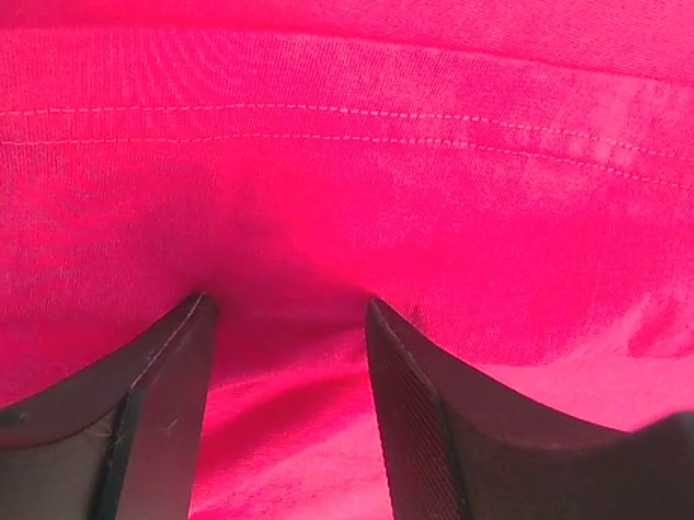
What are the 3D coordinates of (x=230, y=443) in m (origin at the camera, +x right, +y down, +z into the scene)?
(-0.032, 0.050, 0.161)

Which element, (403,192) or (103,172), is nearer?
(103,172)

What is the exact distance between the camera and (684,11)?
0.151 m

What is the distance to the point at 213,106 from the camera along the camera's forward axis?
12.8cm

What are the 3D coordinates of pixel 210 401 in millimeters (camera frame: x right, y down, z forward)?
(-36, 37, 155)

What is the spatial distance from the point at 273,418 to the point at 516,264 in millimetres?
79

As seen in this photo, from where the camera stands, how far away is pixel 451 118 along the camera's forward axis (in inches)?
5.82

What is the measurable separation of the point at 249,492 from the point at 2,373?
77 mm

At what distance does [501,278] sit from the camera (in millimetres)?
167

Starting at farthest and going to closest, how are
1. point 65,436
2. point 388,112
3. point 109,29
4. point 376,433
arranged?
point 376,433, point 388,112, point 109,29, point 65,436

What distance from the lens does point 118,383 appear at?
8.7 centimetres

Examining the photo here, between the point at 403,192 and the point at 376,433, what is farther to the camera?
the point at 376,433

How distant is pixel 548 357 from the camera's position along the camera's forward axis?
169mm

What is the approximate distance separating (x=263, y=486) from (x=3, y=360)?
0.081m

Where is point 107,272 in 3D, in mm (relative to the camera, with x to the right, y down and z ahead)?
(-57, 3, 137)

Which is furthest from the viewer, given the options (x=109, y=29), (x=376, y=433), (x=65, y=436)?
(x=376, y=433)

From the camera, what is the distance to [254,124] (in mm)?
132

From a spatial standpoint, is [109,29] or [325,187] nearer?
[109,29]

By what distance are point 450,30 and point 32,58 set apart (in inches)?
3.66

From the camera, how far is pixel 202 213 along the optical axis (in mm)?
139

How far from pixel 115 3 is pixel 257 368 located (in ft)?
0.305

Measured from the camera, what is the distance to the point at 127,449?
74 mm

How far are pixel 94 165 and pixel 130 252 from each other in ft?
0.075
